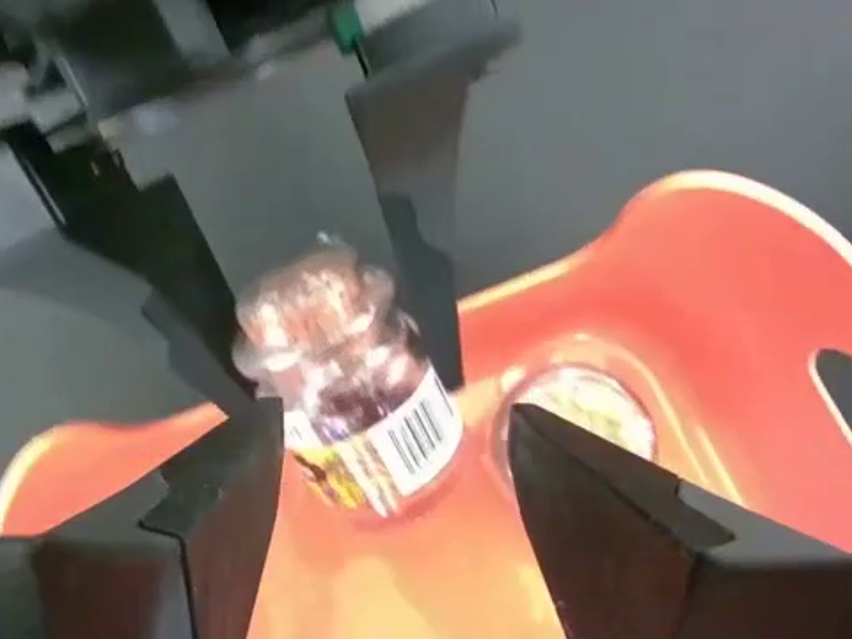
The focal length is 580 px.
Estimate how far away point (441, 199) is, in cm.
11.0
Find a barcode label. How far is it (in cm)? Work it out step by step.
Location: (418, 435)
Edges: (387, 469), (451, 405)
Span in pixels = sqrt((451 - 387)^2 + (469 - 405)^2) = 91 px
True span ≈ 2.0 cm
Distance from the camera = focal length * true span / span in pixels = 580 * 2.0 / 91 = 12.7 cm
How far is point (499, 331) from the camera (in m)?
0.172
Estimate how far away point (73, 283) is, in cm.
11.1
